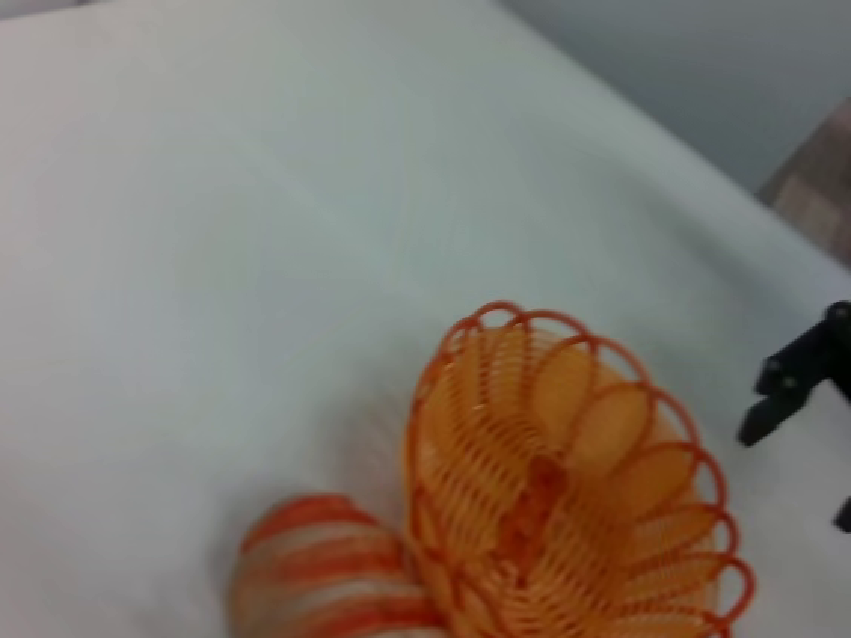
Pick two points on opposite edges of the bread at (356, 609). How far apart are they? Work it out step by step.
Physical span ≈ 6.1 cm
Opposite edges: (228, 609), (435, 609)
Span in pixels = 435 − 228 = 207 px
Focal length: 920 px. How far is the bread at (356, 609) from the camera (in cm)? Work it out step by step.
Depth = focal length × physical span ÷ span in pixels = 920 × 6.1 ÷ 207 = 27.1 cm
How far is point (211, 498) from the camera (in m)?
0.304
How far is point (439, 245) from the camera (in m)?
0.476
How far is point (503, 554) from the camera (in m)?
0.321
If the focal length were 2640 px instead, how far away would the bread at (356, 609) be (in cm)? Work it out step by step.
Depth = focal length × physical span ÷ span in pixels = 2640 × 6.1 ÷ 207 = 77.8 cm
